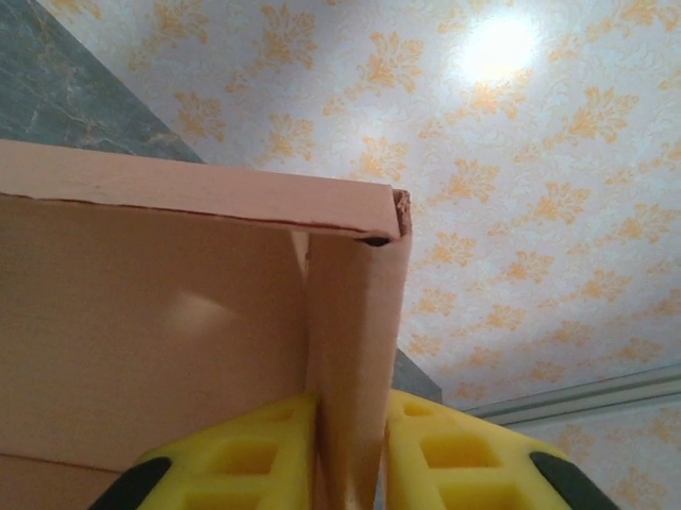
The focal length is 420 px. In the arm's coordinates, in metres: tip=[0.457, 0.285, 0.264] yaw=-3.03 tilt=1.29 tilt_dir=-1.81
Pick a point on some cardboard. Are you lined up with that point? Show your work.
Cardboard: pixel (164, 310)
Where the gripper would land if lowered vertically: (95, 477)
Offset right in the image ~ -0.023 m (measured in the arm's xy plane; from this camera angle, the point appears right of the landing spot)
Offset up in the image ~ 0.036 m
Image right, in the arm's axes = (cos(yaw), sin(yaw)) = (cos(-3.03), sin(-3.03)) = (-0.994, -0.111)
Image up, in the arm's axes = (-sin(yaw), cos(yaw)) = (0.111, -0.994)
Move = offset right * image right + offset up * image up = -0.023 * (-0.994, -0.111) + 0.036 * (0.111, -0.994) = (0.027, -0.033) m
Goal = tip + move = (0.457, 0.285) + (0.027, -0.033) = (0.484, 0.252) m
Distance to move = sqrt(0.027**2 + (-0.033)**2) = 0.043 m
Lined up (within 0.02 m)? 0.043 >= 0.02, so no
